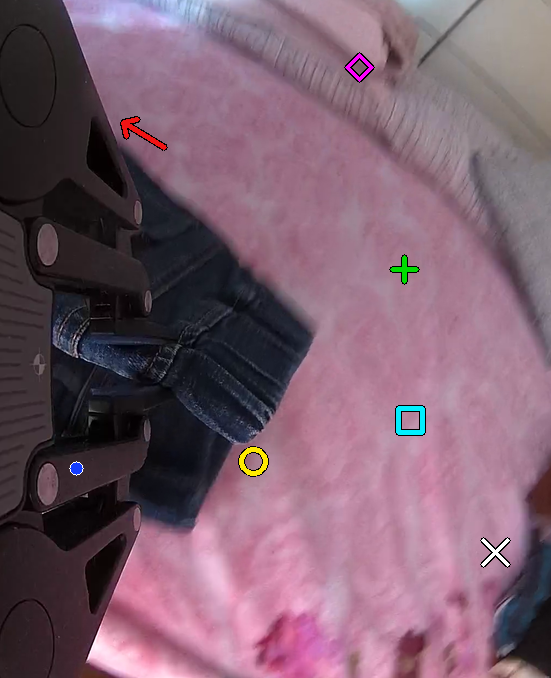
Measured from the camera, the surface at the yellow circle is 0.245 m away.
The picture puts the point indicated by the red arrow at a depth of 0.384 m.
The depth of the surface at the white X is 0.322 m.
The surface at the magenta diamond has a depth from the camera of 0.595 m.
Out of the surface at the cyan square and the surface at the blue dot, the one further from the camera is the surface at the cyan square.
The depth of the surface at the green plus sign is 0.496 m.
